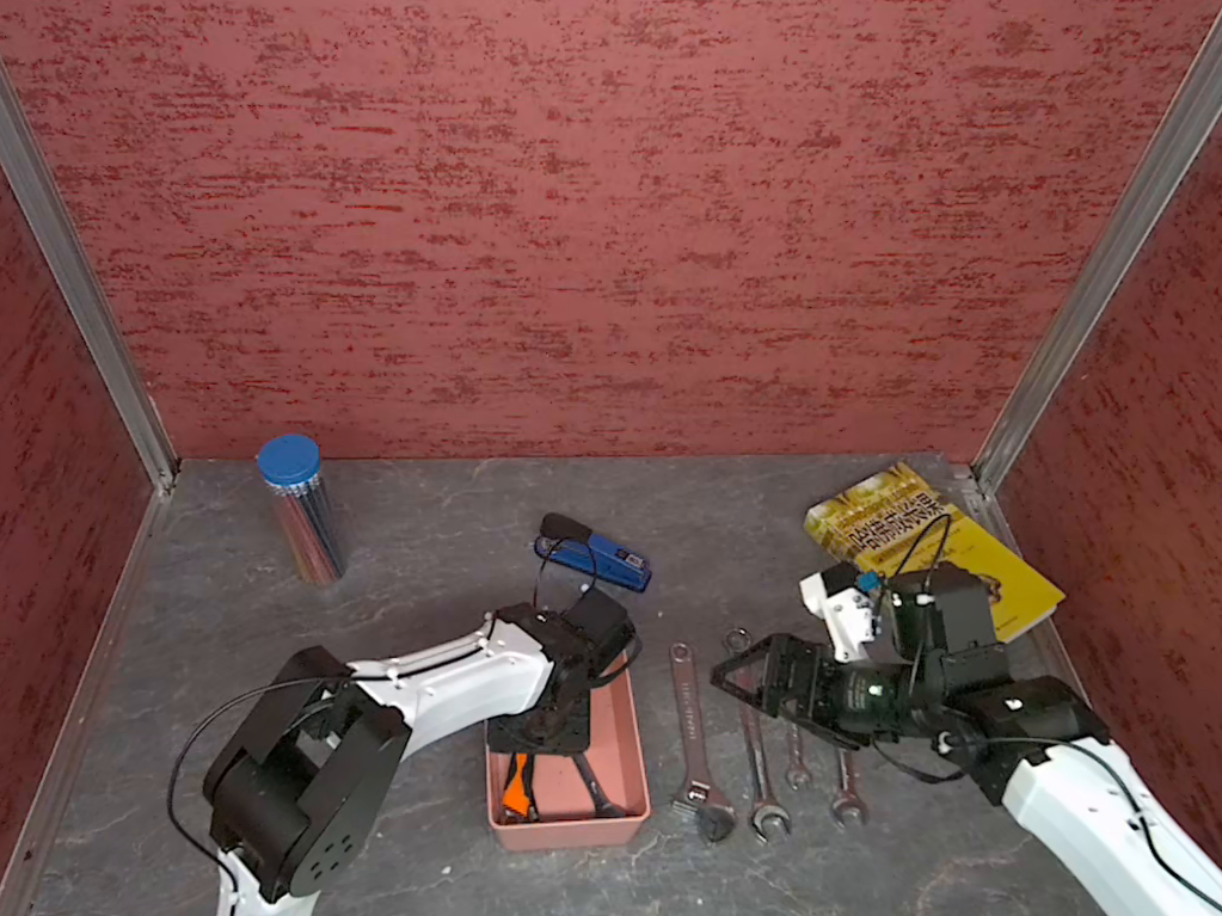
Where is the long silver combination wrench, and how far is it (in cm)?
(700, 786), 92.7 cm
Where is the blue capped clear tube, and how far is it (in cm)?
(289, 465), 95.4 cm
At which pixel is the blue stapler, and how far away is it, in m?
(557, 536), 1.124 m
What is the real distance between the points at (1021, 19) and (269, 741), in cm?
92.3
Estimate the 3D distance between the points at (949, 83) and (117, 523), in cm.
110.9
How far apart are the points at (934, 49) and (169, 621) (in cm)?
104.2
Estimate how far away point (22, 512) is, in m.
0.94
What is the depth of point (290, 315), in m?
1.07
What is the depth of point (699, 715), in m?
0.98
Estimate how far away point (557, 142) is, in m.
0.90
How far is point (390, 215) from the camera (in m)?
0.97
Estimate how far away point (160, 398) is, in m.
1.18
